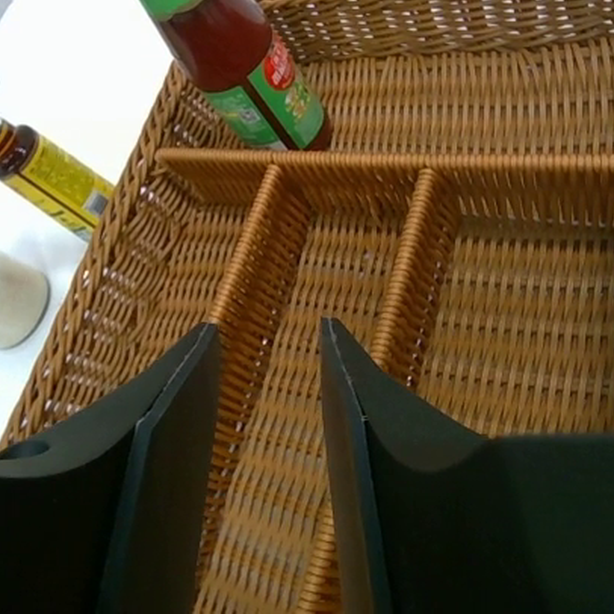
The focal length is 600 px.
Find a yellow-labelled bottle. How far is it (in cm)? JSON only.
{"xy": [24, 161], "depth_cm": 34.7}
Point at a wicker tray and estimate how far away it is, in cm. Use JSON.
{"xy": [499, 227], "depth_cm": 29.5}
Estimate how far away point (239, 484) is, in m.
0.298
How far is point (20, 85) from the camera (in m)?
0.607
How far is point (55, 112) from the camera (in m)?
0.552
